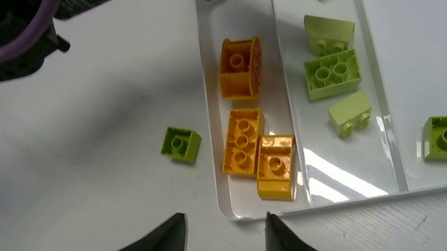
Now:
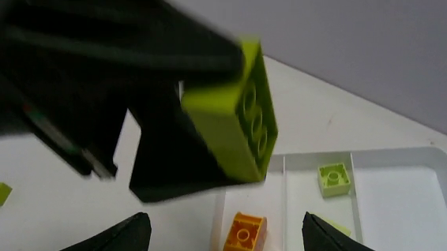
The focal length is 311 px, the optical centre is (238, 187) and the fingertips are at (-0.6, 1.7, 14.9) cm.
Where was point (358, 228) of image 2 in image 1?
[363, 20]
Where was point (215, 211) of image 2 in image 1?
[200, 46]
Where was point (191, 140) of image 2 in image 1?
out of view
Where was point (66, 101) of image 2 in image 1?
out of view
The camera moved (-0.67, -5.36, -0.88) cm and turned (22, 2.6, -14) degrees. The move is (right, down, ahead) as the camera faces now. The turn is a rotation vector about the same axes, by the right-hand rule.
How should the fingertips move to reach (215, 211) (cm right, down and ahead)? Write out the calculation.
Match in image 1: (200, 46)
Lens distortion: small
With the camera's turn undone = (200, 46) rotated by (-22, -2.6, 14) degrees = (208, 167)
Disparity in y = 167 - 211 = -44 px
Pixels from centre = 167 - 187 = -20 px
Depth = (focal length * move down - pixels from centre * move ahead) / disparity = (311 * (-5.36) - (-20) * (-0.88)) / (-44) = (-1666.96 - 17.6) / (-44) = -1684.56 / (-44) = 38.3 cm
Right of the camera = (x - centre x) * depth / focal length = (215 - 238) * 38.3 / 311 = -2.8 cm
Down from the camera = (y - centre y) * depth / focal length = (211 - 187) * 38.3 / 311 = 3.0 cm
Offset = (right, down, depth) - fingertips = (-2.8, 3.0, 38.3) - (-0.6, 1.7, 14.9) = (-2.2, 1.3, 23.4) cm
Between the fingers? no
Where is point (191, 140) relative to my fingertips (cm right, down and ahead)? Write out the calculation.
Match in image 1: out of view, so can't triangulate
Depth ≈ 17.6 cm
Right of the camera = (x - centre x) * depth / focal length = (191 - 238) * 17.6 / 311 = -2.7 cm
Down from the camera = (y - centre y) * depth / focal length = (140 - 187) * 17.6 / 311 = -2.7 cm
Offset = (right, down, depth) - fingertips = (-2.7, -2.7, 17.6) - (-0.6, 1.7, 14.9) = (-2.1, -4.4, 2.7) cm
Between the fingers? no
